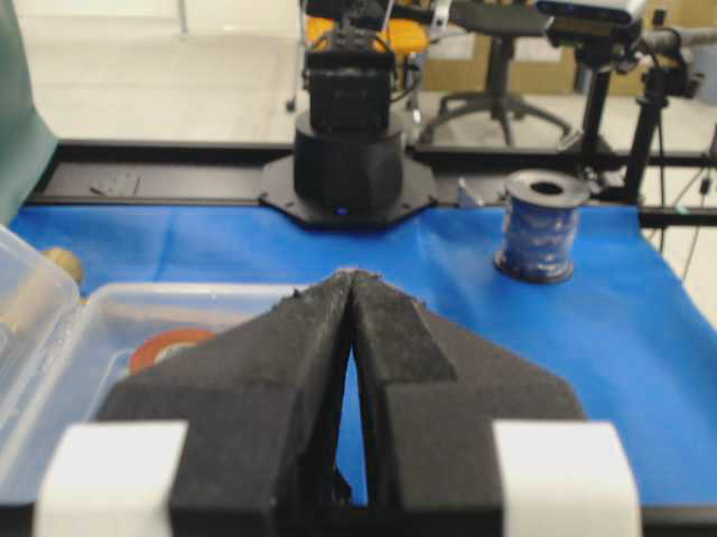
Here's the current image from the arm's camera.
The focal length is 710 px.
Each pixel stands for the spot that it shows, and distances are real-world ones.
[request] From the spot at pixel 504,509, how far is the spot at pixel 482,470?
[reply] Close to 5 millimetres.
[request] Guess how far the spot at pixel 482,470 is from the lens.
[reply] The spot at pixel 482,470 sits about 79 millimetres away.
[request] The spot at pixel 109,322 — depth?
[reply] That's 515 millimetres.
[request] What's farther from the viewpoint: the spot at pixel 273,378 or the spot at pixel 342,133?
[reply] The spot at pixel 342,133 is more distant.
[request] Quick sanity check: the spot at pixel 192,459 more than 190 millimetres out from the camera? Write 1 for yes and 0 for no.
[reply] 0
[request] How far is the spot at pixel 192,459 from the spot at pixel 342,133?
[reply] They're about 681 millimetres apart.
